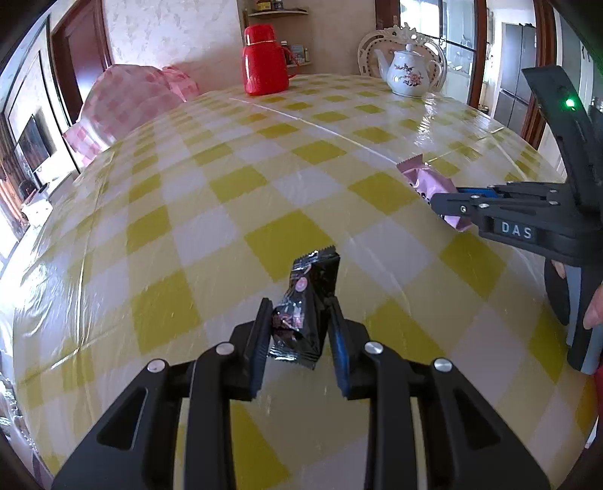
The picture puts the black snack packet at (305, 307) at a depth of 9.4 centimetres.
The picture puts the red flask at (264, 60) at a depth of 49.4 centimetres.
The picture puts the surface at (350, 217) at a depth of 19.6 centimetres.
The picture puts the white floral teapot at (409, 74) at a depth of 44.6 centimetres.
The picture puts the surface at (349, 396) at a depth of 6.4 centimetres.
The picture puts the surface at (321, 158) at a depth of 27.0 centimetres.
